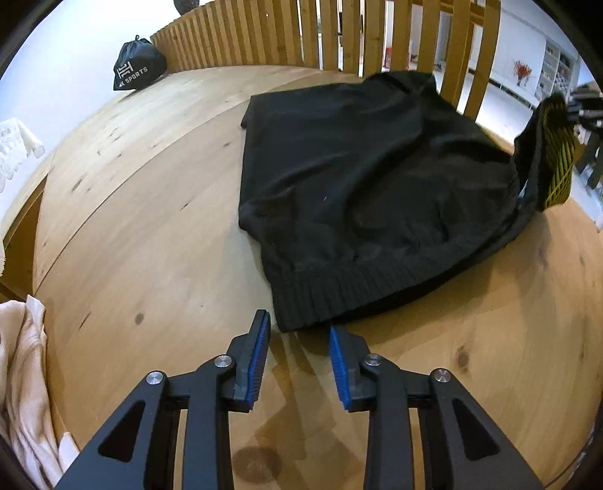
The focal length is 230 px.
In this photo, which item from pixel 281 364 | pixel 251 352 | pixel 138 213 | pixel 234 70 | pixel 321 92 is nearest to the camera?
pixel 251 352

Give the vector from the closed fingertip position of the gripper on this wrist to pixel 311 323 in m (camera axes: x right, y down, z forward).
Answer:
(0.007, -0.002, -0.024)

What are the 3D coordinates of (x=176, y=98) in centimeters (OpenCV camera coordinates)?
(-25.0, -32.4, 34.7)

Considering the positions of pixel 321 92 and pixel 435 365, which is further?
pixel 321 92

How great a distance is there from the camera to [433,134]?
19.1 centimetres

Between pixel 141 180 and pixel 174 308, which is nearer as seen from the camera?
pixel 174 308

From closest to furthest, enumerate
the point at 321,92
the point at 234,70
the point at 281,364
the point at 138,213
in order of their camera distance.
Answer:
the point at 281,364 < the point at 138,213 < the point at 321,92 < the point at 234,70

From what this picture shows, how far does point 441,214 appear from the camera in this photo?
0.141m

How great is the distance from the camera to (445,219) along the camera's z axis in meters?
0.138

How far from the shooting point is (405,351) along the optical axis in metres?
0.106

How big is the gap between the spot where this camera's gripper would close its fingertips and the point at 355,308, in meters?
0.038

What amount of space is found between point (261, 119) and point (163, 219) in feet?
0.523

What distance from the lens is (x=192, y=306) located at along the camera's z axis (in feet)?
0.388

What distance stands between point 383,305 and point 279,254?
0.213 feet

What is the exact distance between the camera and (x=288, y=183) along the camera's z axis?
16.5cm

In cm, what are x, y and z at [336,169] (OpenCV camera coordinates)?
(3.1, -6.6, 16.9)

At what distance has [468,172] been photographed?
0.164 m

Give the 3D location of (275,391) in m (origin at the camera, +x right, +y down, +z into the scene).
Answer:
(-0.011, 0.069, 0.101)

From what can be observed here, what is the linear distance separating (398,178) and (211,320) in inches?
6.58

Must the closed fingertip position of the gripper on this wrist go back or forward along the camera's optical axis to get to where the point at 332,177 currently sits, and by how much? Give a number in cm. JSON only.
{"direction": "forward", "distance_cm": 3.4}

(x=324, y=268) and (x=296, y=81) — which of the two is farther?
(x=296, y=81)

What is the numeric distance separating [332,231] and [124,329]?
0.483ft

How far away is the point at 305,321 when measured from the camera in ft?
0.354

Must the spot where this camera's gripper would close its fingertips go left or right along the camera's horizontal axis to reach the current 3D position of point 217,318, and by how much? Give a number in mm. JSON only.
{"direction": "left", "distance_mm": 42}

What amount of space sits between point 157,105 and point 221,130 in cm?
30.8

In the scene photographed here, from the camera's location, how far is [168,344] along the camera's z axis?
10.6 cm

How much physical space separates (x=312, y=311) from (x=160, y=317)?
0.089 meters
